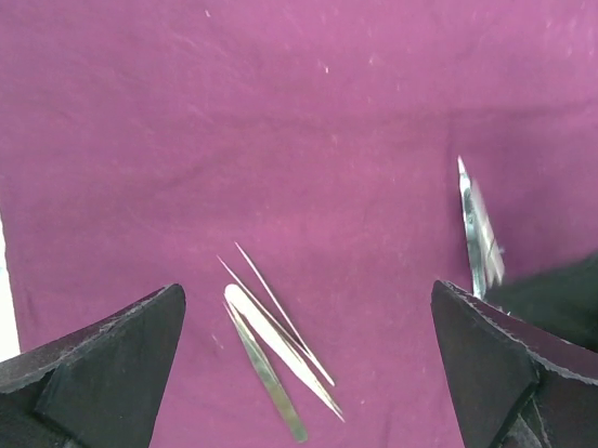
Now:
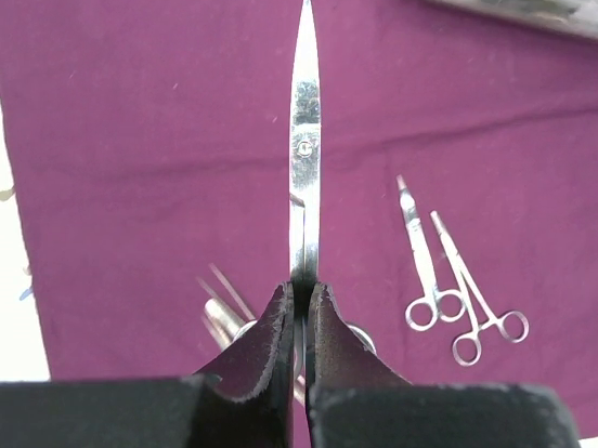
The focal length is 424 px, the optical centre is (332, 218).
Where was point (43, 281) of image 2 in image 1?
[21, 251]
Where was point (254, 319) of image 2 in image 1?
[282, 309]
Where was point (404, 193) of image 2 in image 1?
[464, 177]
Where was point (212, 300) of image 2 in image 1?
[234, 285]
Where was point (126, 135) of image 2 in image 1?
[139, 73]
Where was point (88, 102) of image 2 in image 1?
[90, 23]
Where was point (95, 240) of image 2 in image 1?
[92, 204]
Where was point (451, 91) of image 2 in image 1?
[529, 62]
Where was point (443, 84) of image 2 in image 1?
[521, 53]
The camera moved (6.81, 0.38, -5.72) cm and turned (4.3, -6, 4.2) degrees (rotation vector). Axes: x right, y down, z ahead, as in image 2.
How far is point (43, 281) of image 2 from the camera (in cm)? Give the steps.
Same point in image 1: (21, 251)
Lens distortion: small
With the camera's turn undone = (21, 251) rotated by (-4.3, 6, -4.2) degrees = (86, 300)
Shift in x = 86 − 43 = 43 px
Pixels from centre = 86 − 332 = -246 px
Depth = (focal length × move right − pixels from centre × move ahead) ÷ shift = (424 × 6.81 − (-246) × (-5.72)) ÷ 43 = (2887.44 − 1407.12) ÷ 43 = 1480.32 ÷ 43 = 34.4 cm
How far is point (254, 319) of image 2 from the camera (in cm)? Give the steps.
Same point in image 1: (282, 309)
Lens distortion: small
With the camera's turn undone = (282, 309) rotated by (-4.3, 6, -4.2) degrees = (334, 344)
Shift in x = 334 − 254 = 80 px
Pixels from centre = 334 − 332 = 2 px
Depth = (focal length × move right − pixels from centre × move ahead) ÷ shift = (424 × 6.81 − 2 × (-5.72)) ÷ 80 = (2887.44 − (-11.44)) ÷ 80 = 2898.88 ÷ 80 = 36.2 cm
